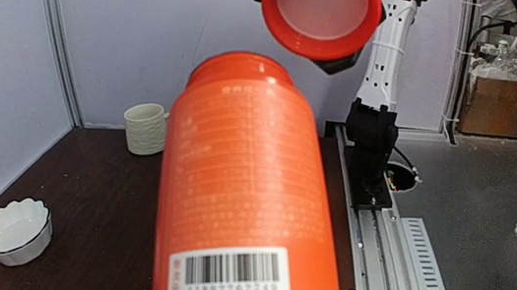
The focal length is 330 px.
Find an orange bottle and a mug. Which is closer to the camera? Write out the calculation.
Orange bottle: at (246, 284), depth ≈ 6.6 cm
Mug: at (146, 120), depth ≈ 66.8 cm
Depths: 6.6 < 66.8
Closer to the camera: orange bottle
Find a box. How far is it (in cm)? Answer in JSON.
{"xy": [497, 105], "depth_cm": 66.2}
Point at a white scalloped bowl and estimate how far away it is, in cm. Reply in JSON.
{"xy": [16, 235], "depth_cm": 47.0}
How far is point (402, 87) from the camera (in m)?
0.71
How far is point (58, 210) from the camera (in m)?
0.55
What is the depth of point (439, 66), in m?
0.67
